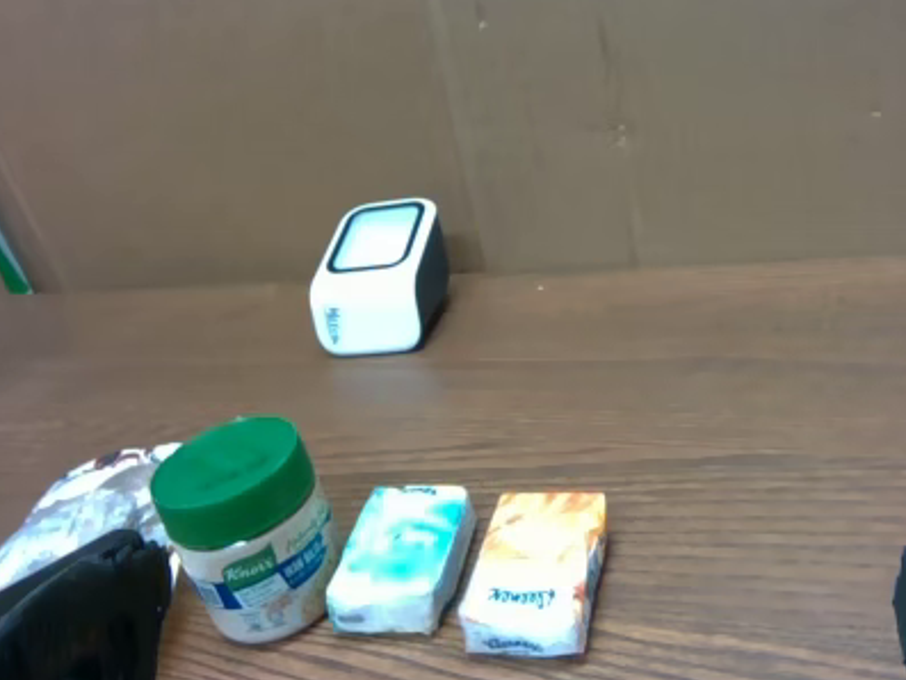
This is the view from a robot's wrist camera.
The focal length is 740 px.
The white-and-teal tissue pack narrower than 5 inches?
Yes
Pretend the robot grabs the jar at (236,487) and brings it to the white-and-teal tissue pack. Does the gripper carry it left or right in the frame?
Right
